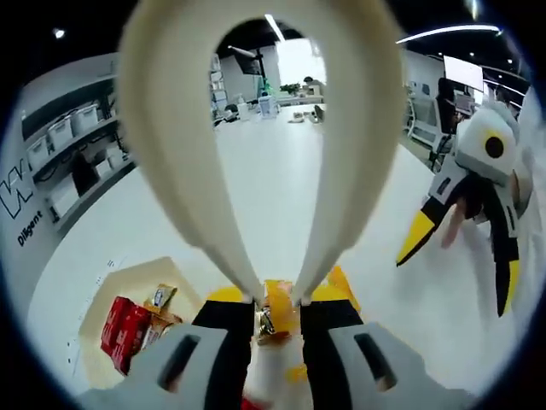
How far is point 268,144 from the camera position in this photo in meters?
0.517

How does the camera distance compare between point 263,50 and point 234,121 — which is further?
point 263,50

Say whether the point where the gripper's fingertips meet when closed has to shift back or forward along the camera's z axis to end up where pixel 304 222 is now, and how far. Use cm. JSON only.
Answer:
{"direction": "forward", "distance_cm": 9.9}

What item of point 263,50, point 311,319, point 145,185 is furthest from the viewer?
point 263,50

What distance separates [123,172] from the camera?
1501 millimetres

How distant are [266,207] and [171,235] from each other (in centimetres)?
15.3

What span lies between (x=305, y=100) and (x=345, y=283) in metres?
3.122

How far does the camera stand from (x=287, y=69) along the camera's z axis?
3.275m

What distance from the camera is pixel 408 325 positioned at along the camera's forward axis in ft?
0.309

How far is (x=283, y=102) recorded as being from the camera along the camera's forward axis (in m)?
2.753

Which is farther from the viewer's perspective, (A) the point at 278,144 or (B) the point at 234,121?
(B) the point at 234,121

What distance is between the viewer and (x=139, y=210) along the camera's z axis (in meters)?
0.327

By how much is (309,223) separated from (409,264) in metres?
0.130

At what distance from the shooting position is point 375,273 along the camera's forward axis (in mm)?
145

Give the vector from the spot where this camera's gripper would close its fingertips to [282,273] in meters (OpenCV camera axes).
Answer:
(0.008, 0.017, 0.043)

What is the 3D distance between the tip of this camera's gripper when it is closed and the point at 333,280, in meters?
0.053

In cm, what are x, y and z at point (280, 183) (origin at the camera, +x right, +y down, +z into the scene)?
(0.6, -3.8, 31.5)

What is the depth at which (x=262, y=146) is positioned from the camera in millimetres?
514

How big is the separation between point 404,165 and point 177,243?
44.6 cm

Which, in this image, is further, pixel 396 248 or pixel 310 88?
pixel 310 88

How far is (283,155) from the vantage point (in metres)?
0.425

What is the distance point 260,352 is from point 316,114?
0.792 m

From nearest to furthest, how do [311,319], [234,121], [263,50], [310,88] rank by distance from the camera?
[311,319] < [234,121] < [310,88] < [263,50]

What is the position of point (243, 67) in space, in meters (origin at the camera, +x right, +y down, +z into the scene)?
(-0.325, -1.328, 1.363)

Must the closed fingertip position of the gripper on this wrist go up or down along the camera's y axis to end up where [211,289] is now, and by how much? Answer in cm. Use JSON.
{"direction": "down", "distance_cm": 3.5}

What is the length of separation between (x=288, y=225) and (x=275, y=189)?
0.095 m

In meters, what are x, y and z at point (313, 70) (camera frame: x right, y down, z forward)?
(0.818, -3.001, 3.164)
